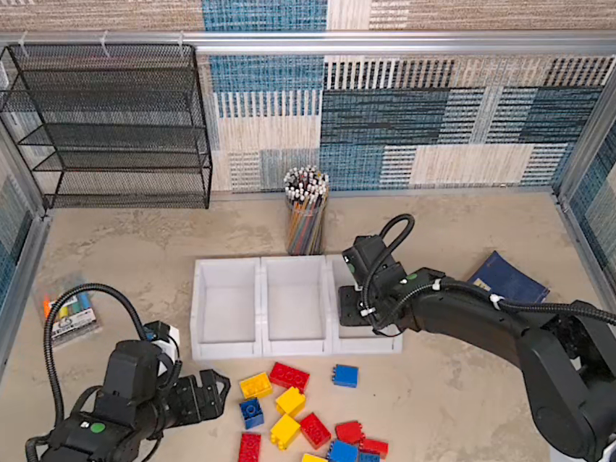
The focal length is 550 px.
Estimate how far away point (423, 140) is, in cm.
117.5
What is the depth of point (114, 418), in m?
0.65
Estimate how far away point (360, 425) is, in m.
0.90
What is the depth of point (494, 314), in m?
0.59
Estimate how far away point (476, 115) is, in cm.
112.5
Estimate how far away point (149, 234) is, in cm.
116.3
